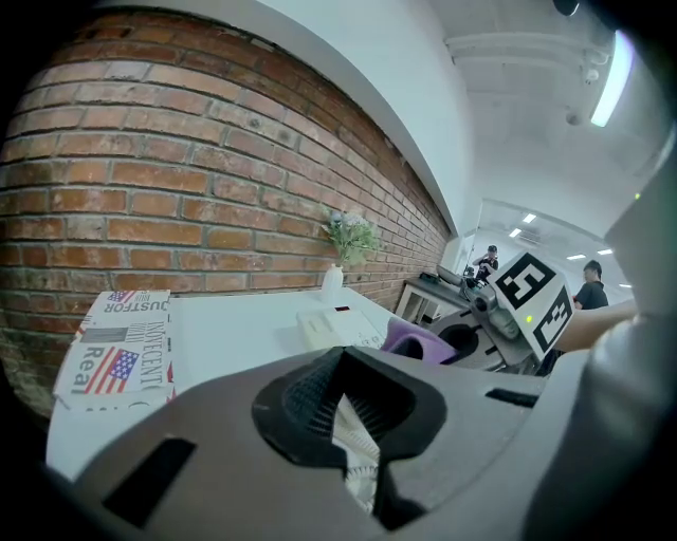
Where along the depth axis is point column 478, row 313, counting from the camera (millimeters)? approximately 150 millimeters
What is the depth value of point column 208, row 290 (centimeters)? approximately 34.5 centimeters
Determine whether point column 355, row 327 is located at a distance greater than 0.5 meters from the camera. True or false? false
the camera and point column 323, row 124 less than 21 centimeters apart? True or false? false
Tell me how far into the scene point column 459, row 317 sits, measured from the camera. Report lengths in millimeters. approximately 174 millimeters
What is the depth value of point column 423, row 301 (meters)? approximately 2.067 meters
